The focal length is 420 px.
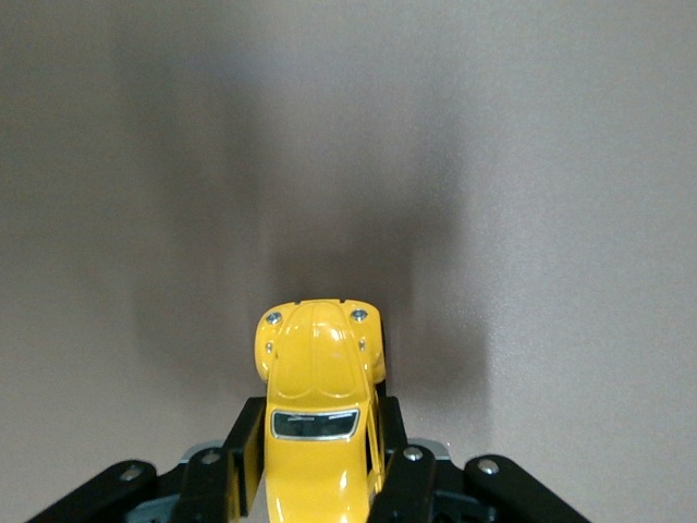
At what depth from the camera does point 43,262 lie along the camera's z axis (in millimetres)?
172

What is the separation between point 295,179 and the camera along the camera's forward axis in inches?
6.25

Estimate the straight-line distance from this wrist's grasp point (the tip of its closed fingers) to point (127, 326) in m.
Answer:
0.087

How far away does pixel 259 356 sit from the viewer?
0.147 metres

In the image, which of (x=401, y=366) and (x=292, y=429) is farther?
(x=401, y=366)

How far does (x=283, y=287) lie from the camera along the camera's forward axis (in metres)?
0.164

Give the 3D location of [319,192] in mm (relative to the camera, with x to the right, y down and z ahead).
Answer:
(-12, -27, 158)

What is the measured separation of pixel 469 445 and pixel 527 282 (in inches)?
2.58

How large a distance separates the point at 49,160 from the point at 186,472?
0.138 meters

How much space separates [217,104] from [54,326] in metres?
0.113

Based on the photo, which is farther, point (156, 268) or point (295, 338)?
point (156, 268)

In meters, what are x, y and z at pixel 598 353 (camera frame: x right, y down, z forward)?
(0.091, 0.033, 0.154)

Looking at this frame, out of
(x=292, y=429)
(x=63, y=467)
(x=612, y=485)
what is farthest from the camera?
(x=63, y=467)

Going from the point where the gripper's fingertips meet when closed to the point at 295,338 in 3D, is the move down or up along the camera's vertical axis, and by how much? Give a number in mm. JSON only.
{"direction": "up", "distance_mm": 34}

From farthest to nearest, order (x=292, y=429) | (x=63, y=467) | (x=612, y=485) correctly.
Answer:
(x=63, y=467), (x=612, y=485), (x=292, y=429)

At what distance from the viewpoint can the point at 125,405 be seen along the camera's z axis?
0.172m

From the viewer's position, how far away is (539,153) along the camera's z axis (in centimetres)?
15.1

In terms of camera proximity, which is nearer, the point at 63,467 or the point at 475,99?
the point at 475,99

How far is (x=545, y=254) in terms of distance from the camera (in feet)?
0.501

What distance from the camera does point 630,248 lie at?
15.0 centimetres

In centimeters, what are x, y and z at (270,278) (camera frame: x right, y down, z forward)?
(-3.1, 0.6, 16.3)

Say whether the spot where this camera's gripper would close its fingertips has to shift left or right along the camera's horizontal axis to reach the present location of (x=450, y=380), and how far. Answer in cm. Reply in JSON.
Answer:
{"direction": "right", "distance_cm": 4.8}

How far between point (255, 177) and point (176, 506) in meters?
0.110

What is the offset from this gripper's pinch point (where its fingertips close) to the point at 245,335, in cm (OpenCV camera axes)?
(-3.0, -3.2, 0.1)

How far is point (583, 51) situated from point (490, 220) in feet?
0.219

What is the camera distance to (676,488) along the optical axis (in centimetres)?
15.5

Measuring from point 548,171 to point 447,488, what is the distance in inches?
4.36
